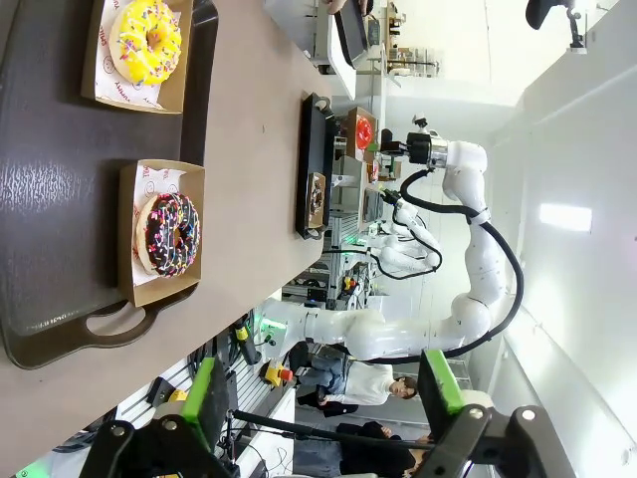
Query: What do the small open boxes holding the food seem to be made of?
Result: Brown cardboard
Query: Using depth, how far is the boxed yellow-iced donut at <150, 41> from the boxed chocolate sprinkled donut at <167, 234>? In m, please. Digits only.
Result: 0.20
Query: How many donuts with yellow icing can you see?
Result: I can see one donut with yellow icing.
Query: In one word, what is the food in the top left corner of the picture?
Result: Donut
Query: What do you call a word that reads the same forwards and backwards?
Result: A palindrome
